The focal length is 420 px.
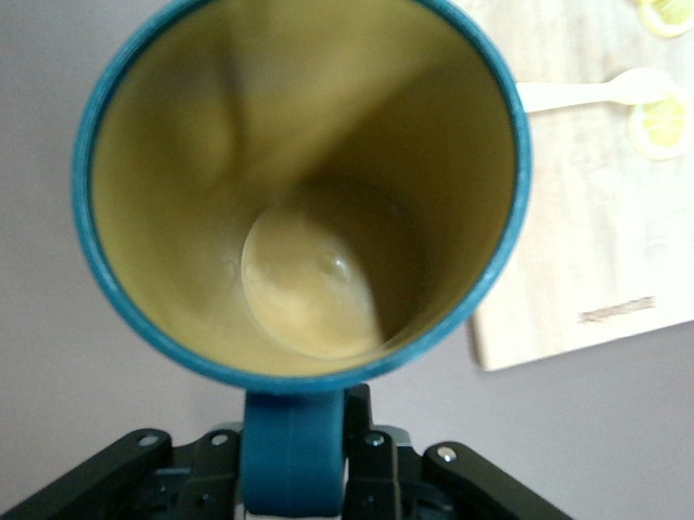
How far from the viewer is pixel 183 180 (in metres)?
0.113

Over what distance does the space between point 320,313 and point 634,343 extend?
12.54 inches

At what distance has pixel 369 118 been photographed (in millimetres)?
126

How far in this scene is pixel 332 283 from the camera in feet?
0.536

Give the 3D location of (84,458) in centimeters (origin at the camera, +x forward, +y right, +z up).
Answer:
(27.9, -17.8, -13.0)

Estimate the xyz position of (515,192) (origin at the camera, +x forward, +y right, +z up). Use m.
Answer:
(0.080, 0.032, 0.014)

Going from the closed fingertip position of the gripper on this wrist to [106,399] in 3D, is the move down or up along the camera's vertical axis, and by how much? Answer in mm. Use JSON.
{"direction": "down", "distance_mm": 29}

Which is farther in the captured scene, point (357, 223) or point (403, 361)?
point (357, 223)

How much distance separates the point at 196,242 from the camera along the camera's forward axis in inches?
4.92

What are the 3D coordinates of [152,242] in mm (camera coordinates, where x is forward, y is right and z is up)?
(100, -47, 5)

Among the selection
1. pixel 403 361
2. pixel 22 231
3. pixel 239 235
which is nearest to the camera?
pixel 403 361

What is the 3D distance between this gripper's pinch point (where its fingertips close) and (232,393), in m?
0.154

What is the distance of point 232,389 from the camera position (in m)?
0.296

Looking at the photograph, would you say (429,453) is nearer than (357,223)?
Yes

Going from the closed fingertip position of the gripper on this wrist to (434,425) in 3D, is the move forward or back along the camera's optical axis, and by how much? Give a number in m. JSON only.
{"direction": "forward", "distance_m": 0.160}

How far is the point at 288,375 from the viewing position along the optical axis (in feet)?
0.254

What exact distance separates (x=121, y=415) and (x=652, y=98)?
0.463 meters

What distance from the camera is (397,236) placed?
0.533ft

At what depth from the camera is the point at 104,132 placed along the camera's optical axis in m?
0.083

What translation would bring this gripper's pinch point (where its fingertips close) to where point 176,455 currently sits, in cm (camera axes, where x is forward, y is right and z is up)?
(-5.6, -3.5, 1.3)

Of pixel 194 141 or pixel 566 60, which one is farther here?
pixel 566 60

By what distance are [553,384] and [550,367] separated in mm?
16

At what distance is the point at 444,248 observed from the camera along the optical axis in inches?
5.26

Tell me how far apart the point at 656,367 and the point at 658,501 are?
117mm

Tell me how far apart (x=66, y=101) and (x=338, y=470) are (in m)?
0.299

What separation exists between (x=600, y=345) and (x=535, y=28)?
256 mm

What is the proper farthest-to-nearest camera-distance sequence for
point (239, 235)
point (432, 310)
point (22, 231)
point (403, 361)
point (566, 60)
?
point (566, 60)
point (22, 231)
point (239, 235)
point (432, 310)
point (403, 361)
